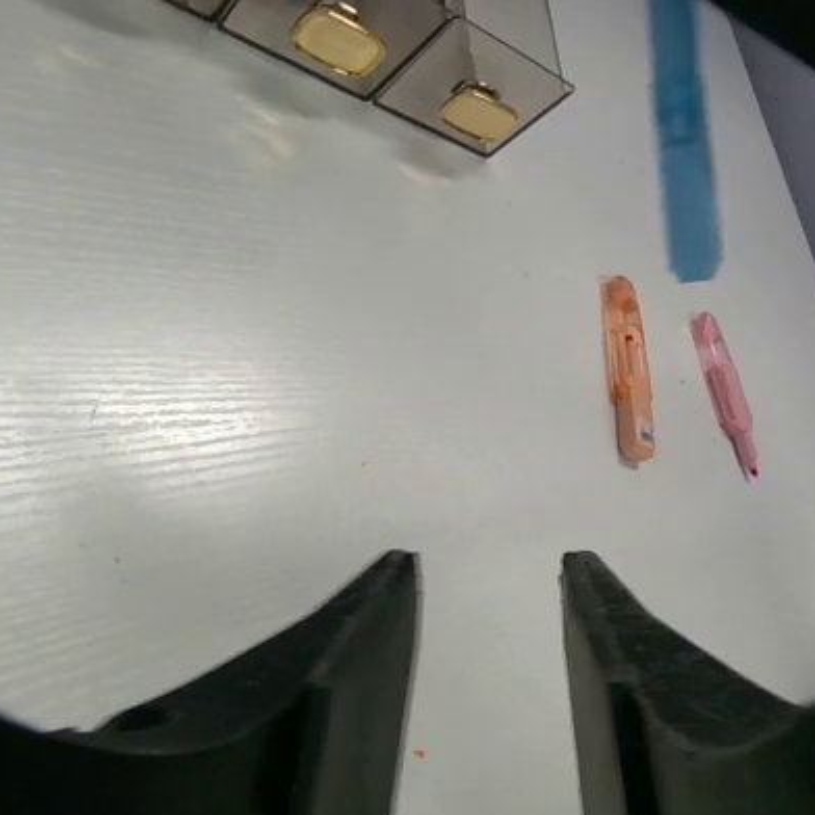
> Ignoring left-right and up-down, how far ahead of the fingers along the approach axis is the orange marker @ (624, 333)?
286 mm
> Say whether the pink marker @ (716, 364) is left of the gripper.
no
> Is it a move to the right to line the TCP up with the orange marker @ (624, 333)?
yes
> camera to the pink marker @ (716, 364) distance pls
549 mm
